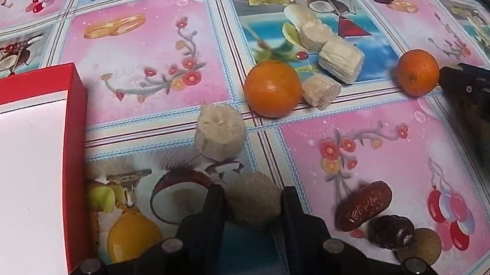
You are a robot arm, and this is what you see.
* **est. distance the pale fruit chunk at (321, 89) to the beige cut fruit chunk at (219, 137) (centimeters):** 6.1
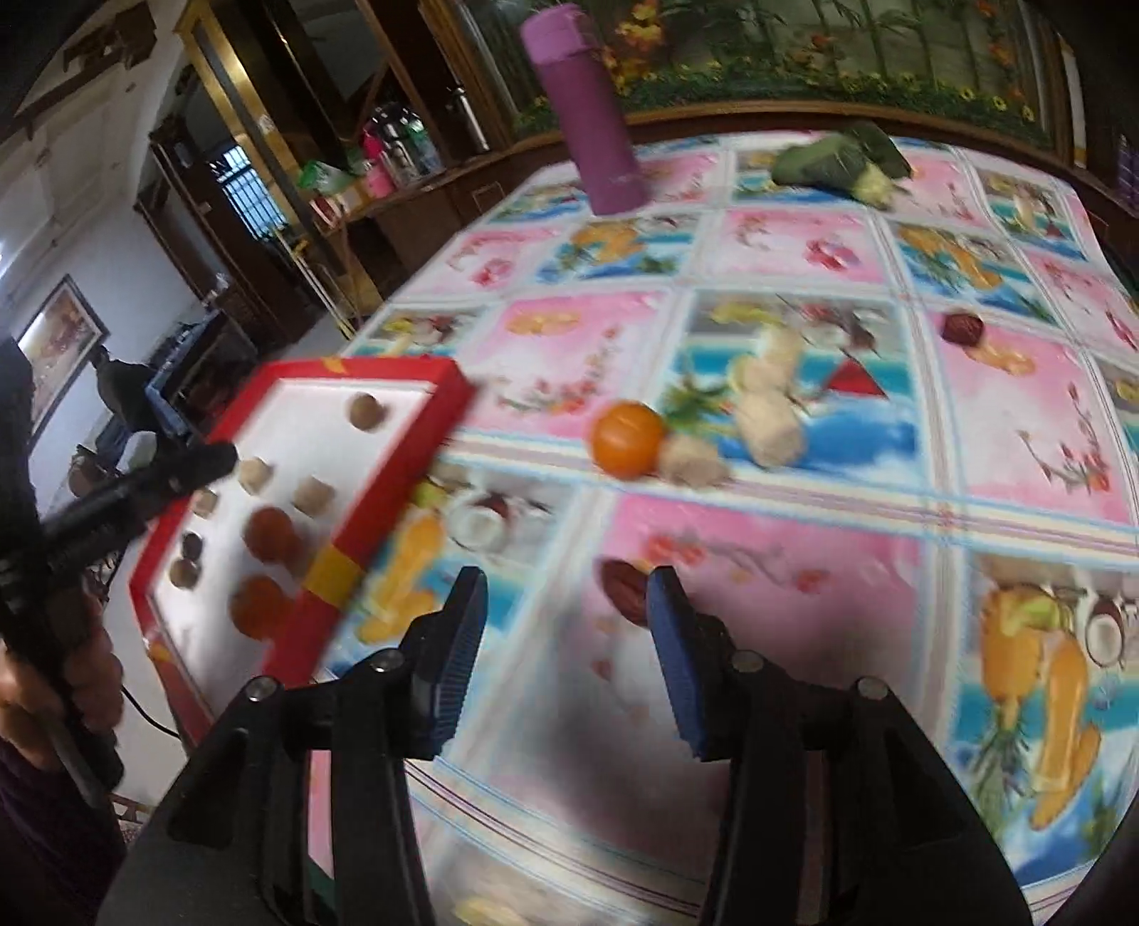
* **est. distance the orange at (626, 439) to the tall purple bottle at (606, 188) (centimeters):** 32.0
